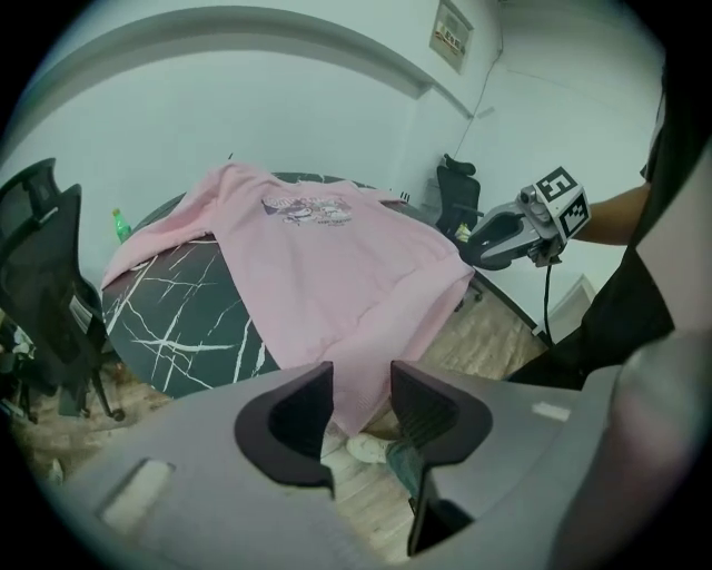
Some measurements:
**Question:** Checking: how far is point (376, 244) from my camera right now in centimetres?
**Answer:** 27.2

**Question:** Point (376, 244) from point (292, 228), distance in centimetres?
**Answer:** 14.2

**Question:** between point (207, 268) and point (294, 323) which is further from camera
**Answer:** point (207, 268)

**Question:** How much distance separates the camera from point (427, 212) in centimetres?
**Answer:** 167.6

**Question:** Which is at a greater distance from the camera, point (292, 228) or point (438, 182)?
**Answer:** point (438, 182)

**Question:** What depth would a depth sensor at the camera report for point (224, 325) in centimetres?
**Answer:** 13.7

**Question:** I need the actual distance from point (294, 323) to point (427, 212), not the on-screen one. (Unit: centimetres)
**Answer:** 189.2

